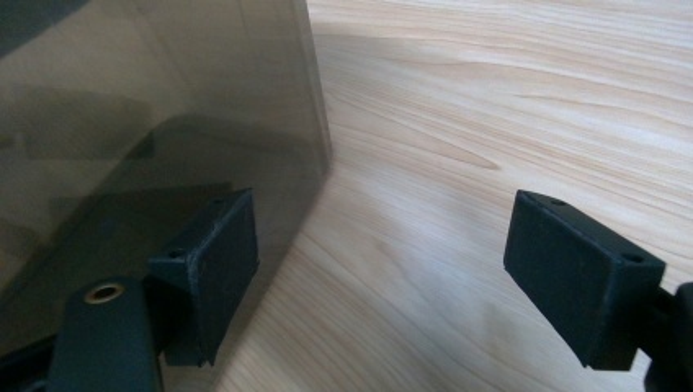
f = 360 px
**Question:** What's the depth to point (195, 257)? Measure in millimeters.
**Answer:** 68 mm

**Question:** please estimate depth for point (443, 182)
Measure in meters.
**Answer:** 0.157 m

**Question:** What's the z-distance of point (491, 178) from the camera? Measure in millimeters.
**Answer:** 153 mm

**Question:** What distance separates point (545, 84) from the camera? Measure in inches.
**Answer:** 7.0 in

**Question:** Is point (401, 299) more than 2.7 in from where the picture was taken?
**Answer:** yes

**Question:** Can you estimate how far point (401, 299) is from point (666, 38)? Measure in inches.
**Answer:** 7.5 in

